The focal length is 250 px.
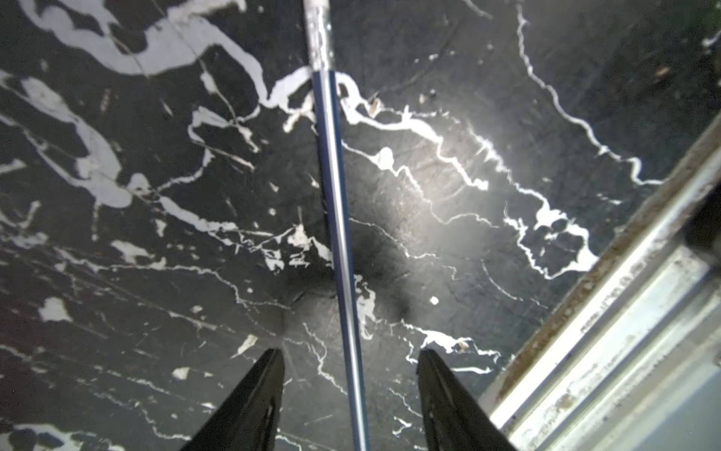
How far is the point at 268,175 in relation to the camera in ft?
0.279

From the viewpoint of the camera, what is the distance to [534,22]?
77mm

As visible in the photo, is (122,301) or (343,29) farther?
(122,301)

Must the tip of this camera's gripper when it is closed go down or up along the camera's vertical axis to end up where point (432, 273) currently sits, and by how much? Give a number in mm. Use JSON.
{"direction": "up", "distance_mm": 31}

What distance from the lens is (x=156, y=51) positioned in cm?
7.3

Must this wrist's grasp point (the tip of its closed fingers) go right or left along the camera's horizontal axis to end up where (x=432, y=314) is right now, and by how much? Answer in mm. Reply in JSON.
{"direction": "right", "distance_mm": 33}

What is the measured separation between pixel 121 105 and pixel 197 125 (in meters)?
0.022

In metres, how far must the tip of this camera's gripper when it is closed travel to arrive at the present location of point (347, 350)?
0.009

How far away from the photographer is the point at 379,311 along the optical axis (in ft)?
0.341

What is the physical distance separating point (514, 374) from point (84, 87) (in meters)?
0.195

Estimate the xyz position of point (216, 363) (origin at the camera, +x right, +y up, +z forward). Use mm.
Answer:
(-57, -56, 106)

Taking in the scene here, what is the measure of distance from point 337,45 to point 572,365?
0.168m

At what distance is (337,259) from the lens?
9.3 centimetres

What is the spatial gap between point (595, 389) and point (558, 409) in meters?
0.020

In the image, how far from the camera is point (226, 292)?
0.097 metres

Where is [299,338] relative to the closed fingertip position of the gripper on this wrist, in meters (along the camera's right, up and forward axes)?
(-0.022, 0.005, 0.010)

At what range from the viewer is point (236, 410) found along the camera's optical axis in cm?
6.5

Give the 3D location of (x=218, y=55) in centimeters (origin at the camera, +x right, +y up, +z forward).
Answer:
(-3.9, 4.6, 7.4)

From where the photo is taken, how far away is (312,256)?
95mm

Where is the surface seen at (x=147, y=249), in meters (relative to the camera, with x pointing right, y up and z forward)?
(-0.073, -0.009, 0.090)

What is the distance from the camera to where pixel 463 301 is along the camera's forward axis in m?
0.106

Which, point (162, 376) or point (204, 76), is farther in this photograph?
point (162, 376)

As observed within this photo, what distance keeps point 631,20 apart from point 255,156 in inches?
4.94

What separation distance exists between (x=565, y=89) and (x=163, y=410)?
197 mm

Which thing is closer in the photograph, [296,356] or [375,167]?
[375,167]
